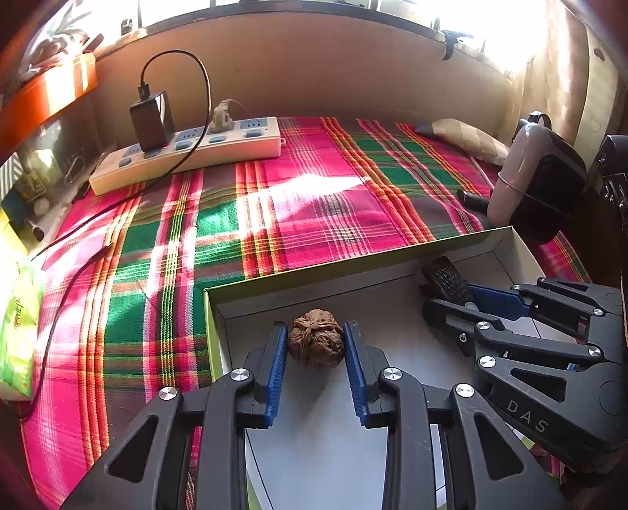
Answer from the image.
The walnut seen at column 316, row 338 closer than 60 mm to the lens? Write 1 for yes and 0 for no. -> 0
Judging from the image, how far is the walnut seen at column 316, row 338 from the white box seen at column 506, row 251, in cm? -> 19.2
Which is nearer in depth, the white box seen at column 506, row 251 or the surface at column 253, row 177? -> white box seen at column 506, row 251
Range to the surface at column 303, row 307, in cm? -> 14.2
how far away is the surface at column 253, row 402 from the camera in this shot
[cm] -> 6.7
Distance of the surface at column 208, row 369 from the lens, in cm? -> 11.7
